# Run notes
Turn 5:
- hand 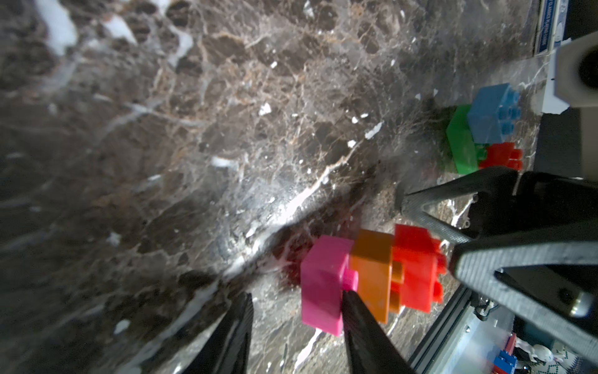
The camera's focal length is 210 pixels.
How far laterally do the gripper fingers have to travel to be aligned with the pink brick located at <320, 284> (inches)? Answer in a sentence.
In the left-right direction, the pink brick located at <320, 284> is displaced from the claw by 0.5 inches to the right.

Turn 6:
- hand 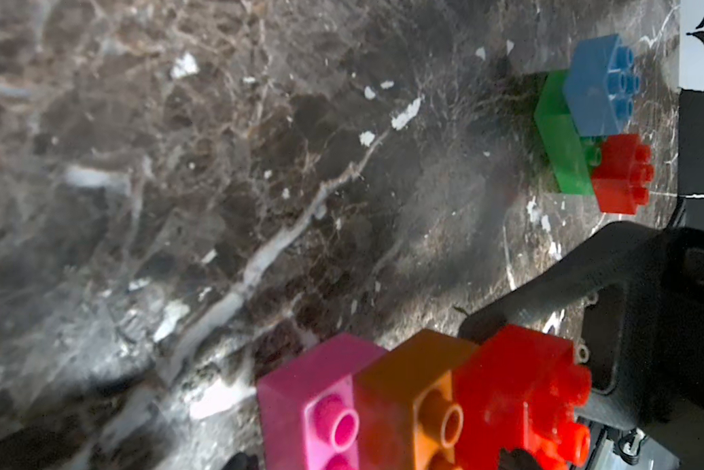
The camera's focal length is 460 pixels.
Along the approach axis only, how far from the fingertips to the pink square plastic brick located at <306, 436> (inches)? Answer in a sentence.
In the gripper's forward direction, the gap from the tips to the pink square plastic brick located at <306, 436> measures 0.4 inches.

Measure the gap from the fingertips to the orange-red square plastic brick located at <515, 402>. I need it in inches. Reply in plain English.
Straight-line range from the fingertips to the orange-red square plastic brick located at <515, 402>: 1.3 inches.

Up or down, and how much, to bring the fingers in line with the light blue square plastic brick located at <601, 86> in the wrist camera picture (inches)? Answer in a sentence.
Measured in the wrist cam image, the light blue square plastic brick located at <601, 86>'s vertical distance from the end effector's aim line is 1.6 inches up.

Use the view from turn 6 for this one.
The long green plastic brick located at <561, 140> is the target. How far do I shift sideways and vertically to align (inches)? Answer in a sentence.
The gripper is lined up with the long green plastic brick located at <561, 140> once it moves 4.0 inches to the right and 0.3 inches up.

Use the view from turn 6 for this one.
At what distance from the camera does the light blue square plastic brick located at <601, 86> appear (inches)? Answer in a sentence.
From where the picture was taken, the light blue square plastic brick located at <601, 86> is about 8.2 inches away.

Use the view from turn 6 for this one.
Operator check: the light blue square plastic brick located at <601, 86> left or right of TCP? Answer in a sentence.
Relative to the gripper, the light blue square plastic brick located at <601, 86> is on the right.

